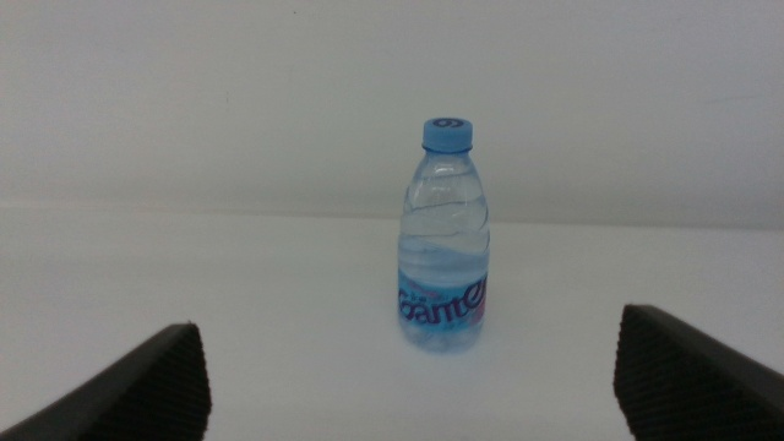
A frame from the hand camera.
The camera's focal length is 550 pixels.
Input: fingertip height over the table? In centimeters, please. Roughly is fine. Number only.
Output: 18
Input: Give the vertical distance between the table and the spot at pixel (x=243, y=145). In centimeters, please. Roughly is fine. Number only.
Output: 6
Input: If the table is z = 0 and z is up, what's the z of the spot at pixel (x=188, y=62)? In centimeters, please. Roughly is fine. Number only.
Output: 15
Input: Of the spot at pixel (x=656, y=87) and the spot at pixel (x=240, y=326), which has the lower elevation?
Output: spot at pixel (x=240, y=326)
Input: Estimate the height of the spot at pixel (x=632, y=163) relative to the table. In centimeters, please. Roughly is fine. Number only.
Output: 5
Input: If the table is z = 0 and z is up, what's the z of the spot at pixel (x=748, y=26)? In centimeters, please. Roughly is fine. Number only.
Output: 20
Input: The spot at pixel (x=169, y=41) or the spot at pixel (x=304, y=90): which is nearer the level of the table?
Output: spot at pixel (x=304, y=90)
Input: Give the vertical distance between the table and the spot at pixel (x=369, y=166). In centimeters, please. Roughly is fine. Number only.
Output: 4
